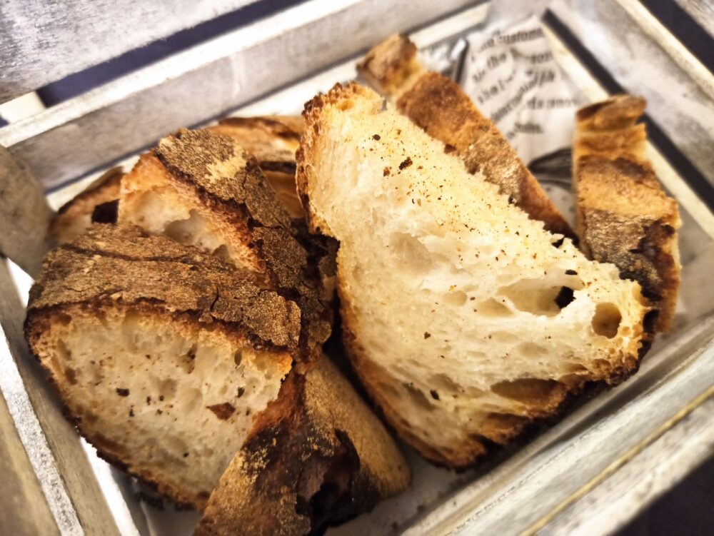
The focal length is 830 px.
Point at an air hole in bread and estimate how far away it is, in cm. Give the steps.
Position in the image: (537, 296)
Opposite edges: (499, 292), (571, 300)
Size in the image = √((571 − 499)² + (300 − 292)²) = 72 px
Real size ≈ 2.0 cm
Depth = focal length × real size ÷ size in the image = 830 × 2.0 ÷ 72 = 23.1 cm
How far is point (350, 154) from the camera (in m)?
0.227
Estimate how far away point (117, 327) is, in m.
0.215
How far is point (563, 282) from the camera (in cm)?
22.3
